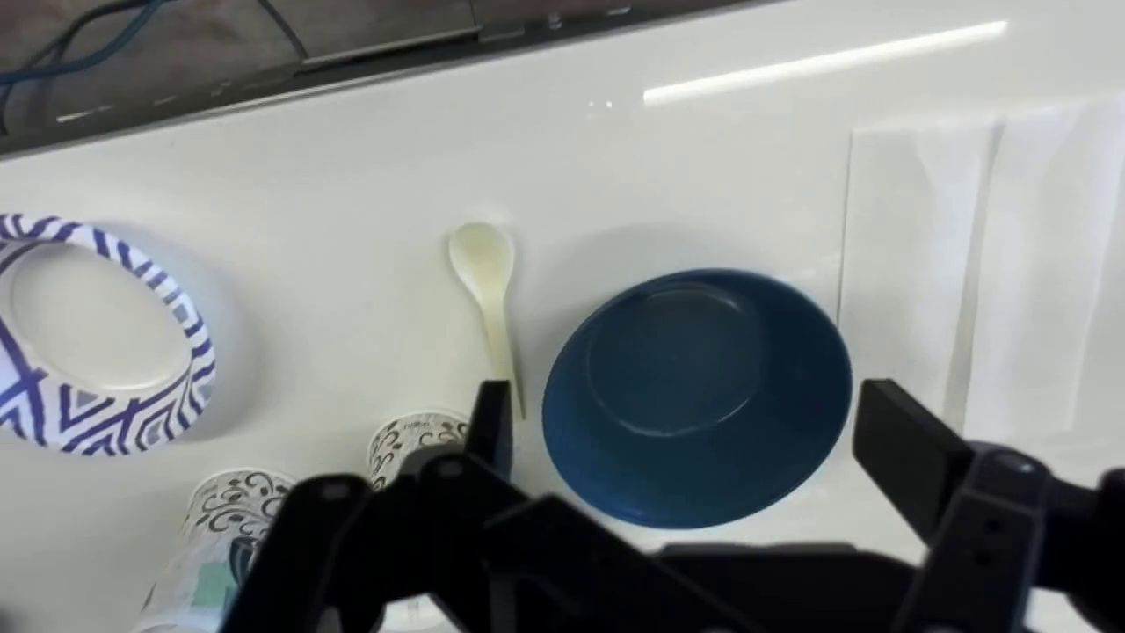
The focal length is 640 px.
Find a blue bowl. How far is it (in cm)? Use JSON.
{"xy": [697, 398], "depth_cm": 43.2}
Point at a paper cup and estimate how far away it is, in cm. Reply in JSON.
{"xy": [235, 498], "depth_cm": 42.0}
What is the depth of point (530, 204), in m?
0.368
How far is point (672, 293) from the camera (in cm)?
39.6
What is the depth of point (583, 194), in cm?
36.8
